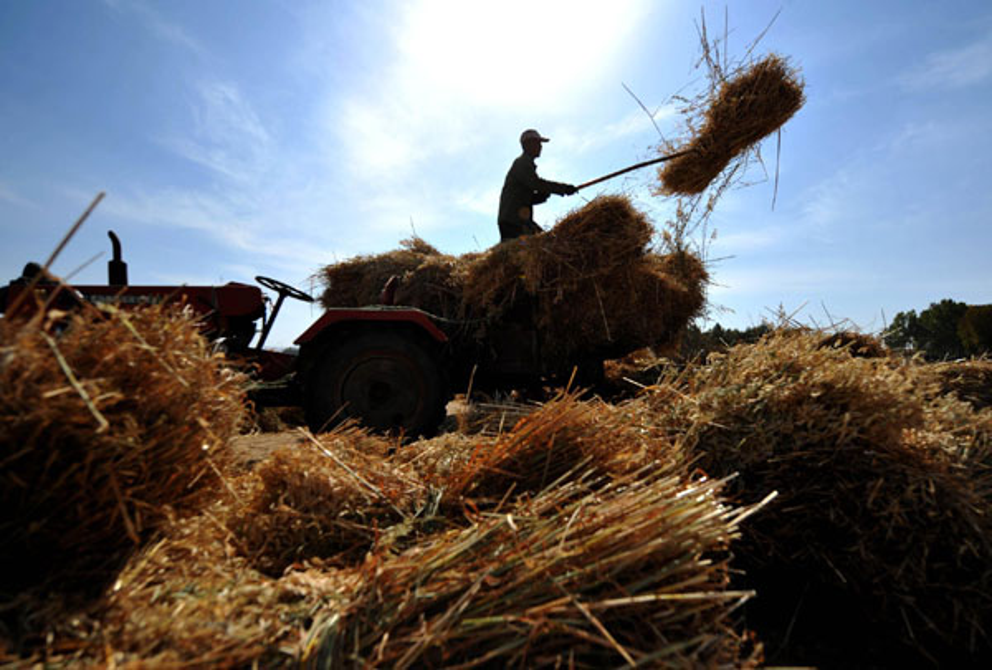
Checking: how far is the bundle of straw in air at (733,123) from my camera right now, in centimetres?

409.6 cm

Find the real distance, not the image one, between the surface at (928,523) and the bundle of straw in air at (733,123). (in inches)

124.1 in

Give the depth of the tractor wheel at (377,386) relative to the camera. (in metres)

3.894 m

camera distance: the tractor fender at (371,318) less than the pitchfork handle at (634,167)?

yep

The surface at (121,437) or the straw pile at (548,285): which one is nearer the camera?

the surface at (121,437)

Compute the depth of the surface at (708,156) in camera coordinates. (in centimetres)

422.1 cm

